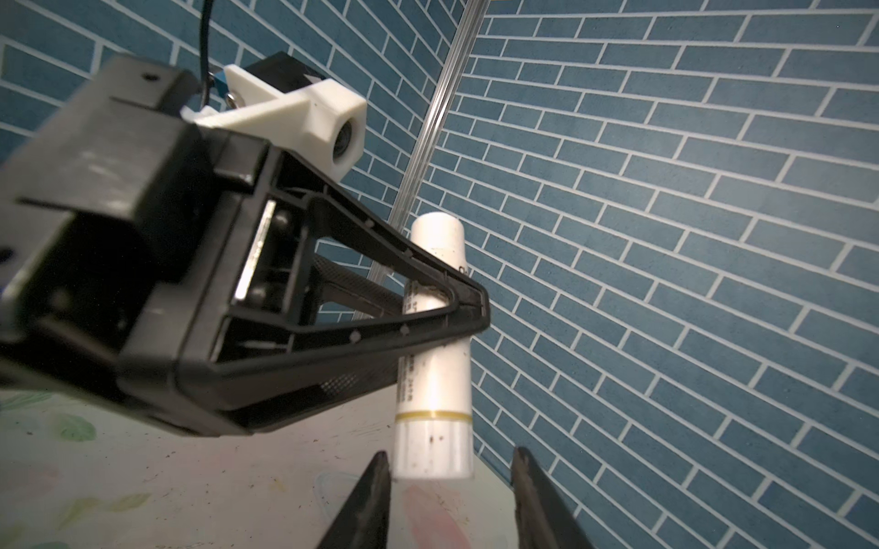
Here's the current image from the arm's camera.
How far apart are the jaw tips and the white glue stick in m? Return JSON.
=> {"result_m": 0.019}
